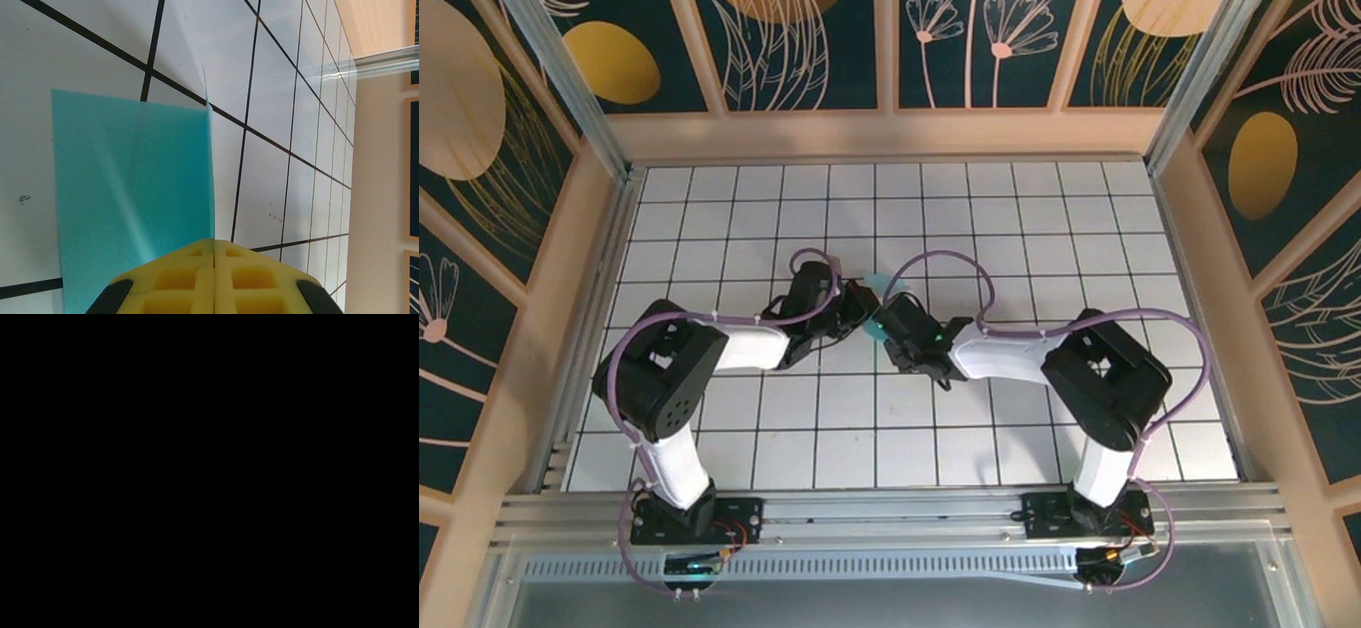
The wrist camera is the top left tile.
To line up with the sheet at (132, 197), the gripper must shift left.
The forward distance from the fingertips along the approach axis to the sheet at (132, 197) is 3.5 cm.
